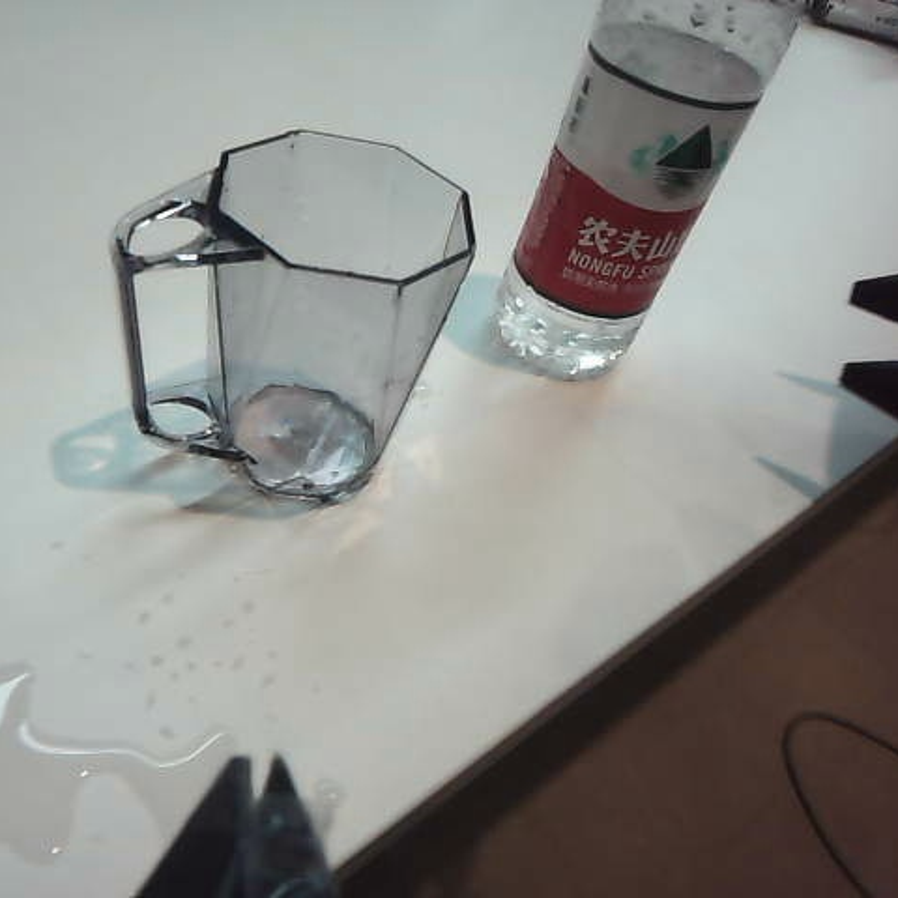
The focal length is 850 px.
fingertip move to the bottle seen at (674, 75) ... 11.7 cm right, 5.1 cm up and 24.2 cm forward
